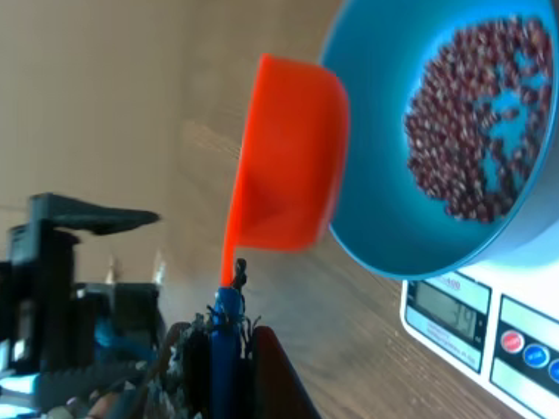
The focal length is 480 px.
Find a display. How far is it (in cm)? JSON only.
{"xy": [434, 301], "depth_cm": 31.3}
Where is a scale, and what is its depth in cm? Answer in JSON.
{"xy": [555, 319], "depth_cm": 23.6}
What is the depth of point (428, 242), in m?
0.266
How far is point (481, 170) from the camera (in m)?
0.258
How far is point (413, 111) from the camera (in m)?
0.306
